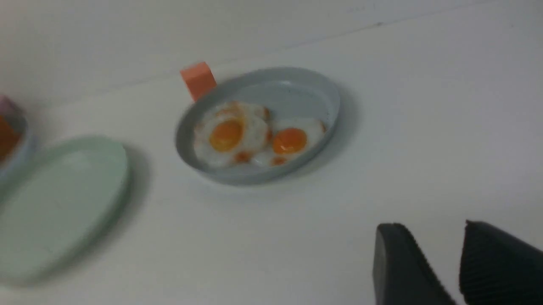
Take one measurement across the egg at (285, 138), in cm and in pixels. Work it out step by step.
Actual size ≈ 8.2 cm
Edge pixels: (252, 156), (320, 121)
Apparent size = √((320 − 252)² + (156 − 121)²) = 76 px
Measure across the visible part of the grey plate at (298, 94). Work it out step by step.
Actual size ≈ 18.5 cm
Edge pixels: (179, 155), (339, 98)
Apparent size = √((339 − 179)² + (155 − 98)²) = 170 px
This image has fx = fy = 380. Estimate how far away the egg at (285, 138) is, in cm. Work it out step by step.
Depth = focal length × actual size / apparent size = 380 × 8.2 / 76 = 41.0 cm
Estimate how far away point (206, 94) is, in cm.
48.1
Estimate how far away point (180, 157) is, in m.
0.407
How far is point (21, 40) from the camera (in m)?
0.561
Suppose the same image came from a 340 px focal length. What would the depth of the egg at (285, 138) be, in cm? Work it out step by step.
Depth = focal length × actual size / apparent size = 340 × 8.2 / 76 = 36.7 cm
